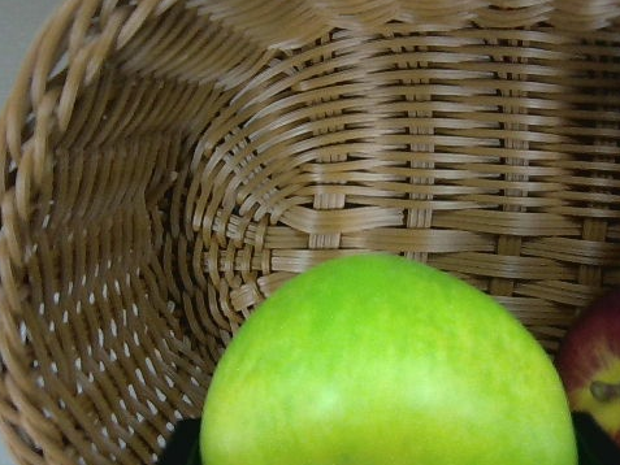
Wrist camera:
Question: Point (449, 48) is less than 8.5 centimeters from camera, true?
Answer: No.

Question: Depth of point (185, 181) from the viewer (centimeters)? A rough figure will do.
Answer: Approximately 22 centimeters.

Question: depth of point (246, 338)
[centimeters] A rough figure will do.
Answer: That's 14 centimeters.

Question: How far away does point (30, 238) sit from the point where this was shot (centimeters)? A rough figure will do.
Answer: I'd say 17 centimeters.

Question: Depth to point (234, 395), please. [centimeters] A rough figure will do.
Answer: Depth: 13 centimeters.

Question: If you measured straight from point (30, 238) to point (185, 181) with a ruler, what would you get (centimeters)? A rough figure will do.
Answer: That's roughly 6 centimeters.

